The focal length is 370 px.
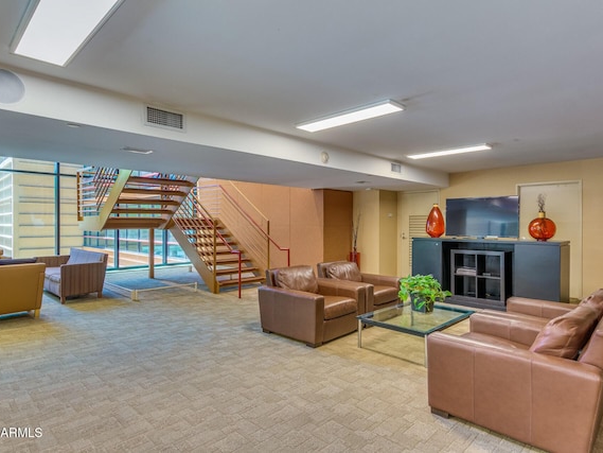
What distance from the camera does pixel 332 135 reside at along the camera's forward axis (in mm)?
4624

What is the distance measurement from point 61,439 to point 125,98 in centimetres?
266

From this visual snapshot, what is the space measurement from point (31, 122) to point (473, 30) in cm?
333

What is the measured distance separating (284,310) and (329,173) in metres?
2.41

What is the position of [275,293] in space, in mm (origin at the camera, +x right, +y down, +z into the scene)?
(-316, 801, 4391)

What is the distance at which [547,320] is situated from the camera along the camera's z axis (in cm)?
332

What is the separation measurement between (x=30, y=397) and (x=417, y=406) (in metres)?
3.05

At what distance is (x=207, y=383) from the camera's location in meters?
3.19

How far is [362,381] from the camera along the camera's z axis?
3.21 meters

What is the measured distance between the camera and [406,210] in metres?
8.57

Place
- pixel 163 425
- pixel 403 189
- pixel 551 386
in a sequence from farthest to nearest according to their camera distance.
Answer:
pixel 403 189 > pixel 163 425 > pixel 551 386

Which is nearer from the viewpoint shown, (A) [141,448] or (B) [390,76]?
(A) [141,448]

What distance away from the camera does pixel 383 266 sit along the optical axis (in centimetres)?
822

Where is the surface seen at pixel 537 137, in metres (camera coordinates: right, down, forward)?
(3.04, -1.14, 4.66)

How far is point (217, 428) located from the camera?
251cm

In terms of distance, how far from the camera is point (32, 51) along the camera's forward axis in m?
2.42

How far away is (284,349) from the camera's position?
4.02 metres

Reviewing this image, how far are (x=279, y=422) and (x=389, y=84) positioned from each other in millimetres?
2701

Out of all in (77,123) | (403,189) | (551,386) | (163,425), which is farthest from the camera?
(403,189)

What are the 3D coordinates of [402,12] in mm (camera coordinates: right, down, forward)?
(540, -1147, 1951)

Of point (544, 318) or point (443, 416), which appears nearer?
point (443, 416)

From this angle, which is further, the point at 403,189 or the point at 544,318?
the point at 403,189

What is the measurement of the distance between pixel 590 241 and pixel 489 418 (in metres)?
5.47
